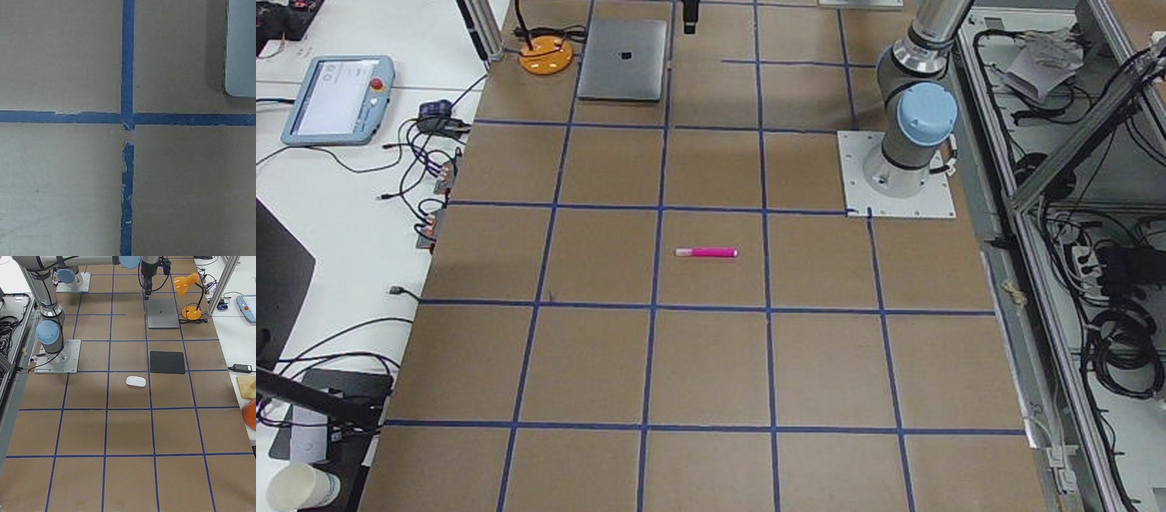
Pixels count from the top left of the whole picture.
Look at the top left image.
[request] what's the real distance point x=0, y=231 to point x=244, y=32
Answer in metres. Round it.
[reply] 0.27 metres
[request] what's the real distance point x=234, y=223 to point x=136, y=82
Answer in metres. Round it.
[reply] 0.15 metres
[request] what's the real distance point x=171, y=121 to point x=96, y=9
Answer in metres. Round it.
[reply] 0.11 metres
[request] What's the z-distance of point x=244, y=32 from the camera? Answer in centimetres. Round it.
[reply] 47 centimetres
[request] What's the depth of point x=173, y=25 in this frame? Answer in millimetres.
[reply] 467 millimetres
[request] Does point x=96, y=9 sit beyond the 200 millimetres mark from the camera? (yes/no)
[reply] yes
